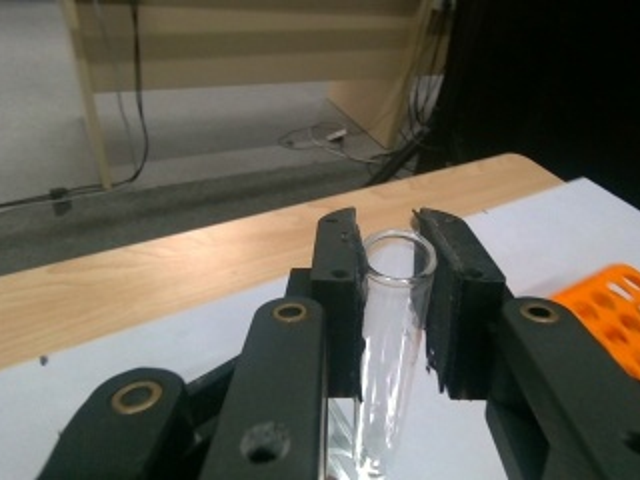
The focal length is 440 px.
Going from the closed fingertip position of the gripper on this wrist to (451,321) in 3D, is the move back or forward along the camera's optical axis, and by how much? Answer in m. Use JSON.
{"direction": "back", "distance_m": 0.031}

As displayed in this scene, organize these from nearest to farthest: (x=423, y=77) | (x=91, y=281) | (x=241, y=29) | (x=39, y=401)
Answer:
1. (x=39, y=401)
2. (x=91, y=281)
3. (x=241, y=29)
4. (x=423, y=77)

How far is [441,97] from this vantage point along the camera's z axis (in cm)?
141.3

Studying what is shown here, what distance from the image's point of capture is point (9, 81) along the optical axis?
2044mm

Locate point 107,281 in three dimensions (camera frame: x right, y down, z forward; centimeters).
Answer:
(-16.5, 3.2, 34.6)

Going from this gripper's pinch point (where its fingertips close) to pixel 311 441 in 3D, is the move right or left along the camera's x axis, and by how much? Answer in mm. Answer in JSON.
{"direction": "left", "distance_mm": 17}

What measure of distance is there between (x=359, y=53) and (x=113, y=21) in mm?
831

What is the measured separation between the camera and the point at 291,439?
4.9 cm

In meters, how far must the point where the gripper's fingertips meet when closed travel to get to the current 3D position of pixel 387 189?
0.398

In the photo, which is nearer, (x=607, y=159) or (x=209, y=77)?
(x=607, y=159)

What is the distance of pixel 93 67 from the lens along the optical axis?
1.267m

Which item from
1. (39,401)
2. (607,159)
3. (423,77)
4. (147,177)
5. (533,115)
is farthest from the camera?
(423,77)

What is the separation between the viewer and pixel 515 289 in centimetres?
36.5

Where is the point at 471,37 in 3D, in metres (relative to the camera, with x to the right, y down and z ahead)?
(0.448, -0.600, 1.255)

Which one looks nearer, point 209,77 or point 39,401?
point 39,401

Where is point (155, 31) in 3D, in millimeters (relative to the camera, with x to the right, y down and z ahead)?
(-473, -603, 1272)

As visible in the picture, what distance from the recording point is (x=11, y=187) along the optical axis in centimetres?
147.0

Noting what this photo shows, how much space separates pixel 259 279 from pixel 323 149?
5.204 ft

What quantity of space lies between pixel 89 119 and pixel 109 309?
126.3 cm

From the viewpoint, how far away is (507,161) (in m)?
0.594

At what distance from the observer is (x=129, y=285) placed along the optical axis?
1.137 ft

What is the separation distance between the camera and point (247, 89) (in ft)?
7.516

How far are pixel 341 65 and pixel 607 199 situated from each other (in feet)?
4.277

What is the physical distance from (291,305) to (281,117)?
6.890 feet

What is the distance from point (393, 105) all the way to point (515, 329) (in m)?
1.861

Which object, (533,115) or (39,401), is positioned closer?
(39,401)

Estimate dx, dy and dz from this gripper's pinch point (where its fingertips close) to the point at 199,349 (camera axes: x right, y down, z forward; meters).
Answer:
(-0.094, 0.069, 0.175)
